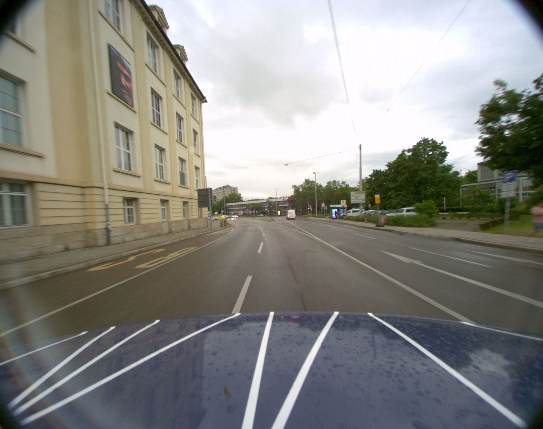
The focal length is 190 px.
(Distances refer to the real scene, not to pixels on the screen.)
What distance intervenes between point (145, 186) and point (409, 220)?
2199 centimetres

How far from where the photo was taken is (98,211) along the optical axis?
10669 mm

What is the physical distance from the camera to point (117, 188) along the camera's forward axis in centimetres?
1197

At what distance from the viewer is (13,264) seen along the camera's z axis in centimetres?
739

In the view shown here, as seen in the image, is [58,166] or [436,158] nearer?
[58,166]

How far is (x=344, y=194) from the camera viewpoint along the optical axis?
79.8 meters

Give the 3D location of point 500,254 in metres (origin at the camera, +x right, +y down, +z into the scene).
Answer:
(8.37, 1.40, 7.01)

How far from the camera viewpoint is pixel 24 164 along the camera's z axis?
8.15 metres

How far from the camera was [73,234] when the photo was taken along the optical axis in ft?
32.3

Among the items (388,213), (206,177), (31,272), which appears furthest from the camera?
(206,177)

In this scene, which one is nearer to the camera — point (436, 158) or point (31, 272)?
point (31, 272)

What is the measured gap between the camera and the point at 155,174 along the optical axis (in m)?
16.1

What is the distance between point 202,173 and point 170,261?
21.2 m

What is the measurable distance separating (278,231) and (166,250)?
991 centimetres

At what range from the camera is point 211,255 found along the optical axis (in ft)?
27.8

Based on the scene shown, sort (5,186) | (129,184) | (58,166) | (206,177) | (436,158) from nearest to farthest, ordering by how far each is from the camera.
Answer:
(5,186)
(58,166)
(129,184)
(206,177)
(436,158)

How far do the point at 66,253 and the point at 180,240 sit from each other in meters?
5.63

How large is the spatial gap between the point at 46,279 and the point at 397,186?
2413 inches

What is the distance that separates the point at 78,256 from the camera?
8.62 meters

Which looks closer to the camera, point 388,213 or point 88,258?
point 88,258

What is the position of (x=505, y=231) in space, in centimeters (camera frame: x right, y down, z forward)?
(1300, 81, 1064)

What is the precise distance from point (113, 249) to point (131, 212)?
14.4 feet

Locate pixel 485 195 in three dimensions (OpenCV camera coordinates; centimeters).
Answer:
(4053, -399, 3632)
